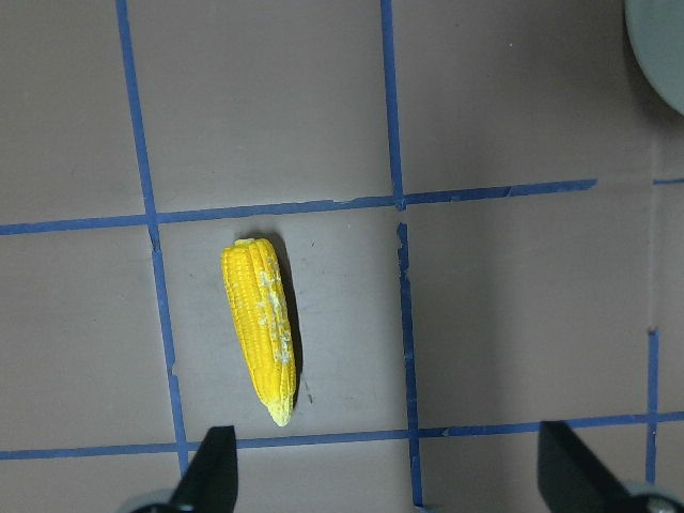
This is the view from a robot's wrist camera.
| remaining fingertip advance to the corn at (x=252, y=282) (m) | 0.279 |
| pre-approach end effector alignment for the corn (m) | 0.094 to the left, 0.006 up |
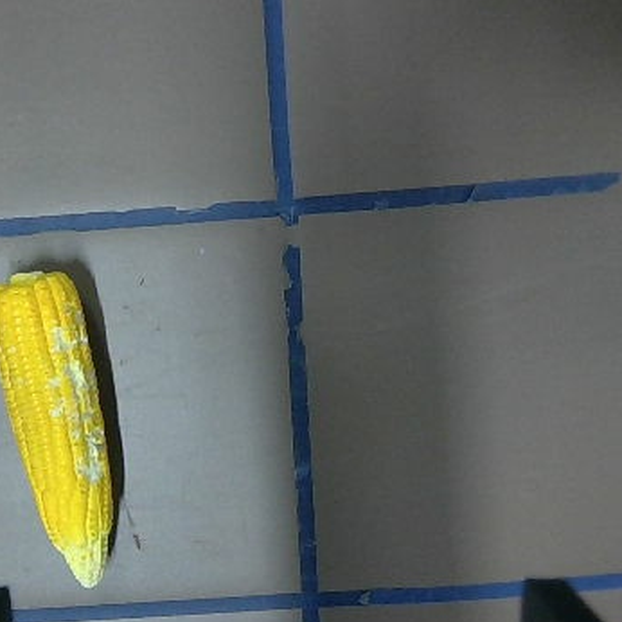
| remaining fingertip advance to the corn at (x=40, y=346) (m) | 0.279 |
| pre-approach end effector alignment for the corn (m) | 0.094 to the left, 0.006 up |
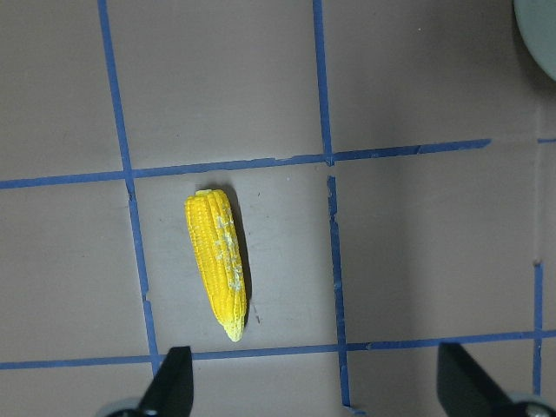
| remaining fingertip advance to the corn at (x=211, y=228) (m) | 0.279 |
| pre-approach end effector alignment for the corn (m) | 0.087 to the left, 0.008 up |
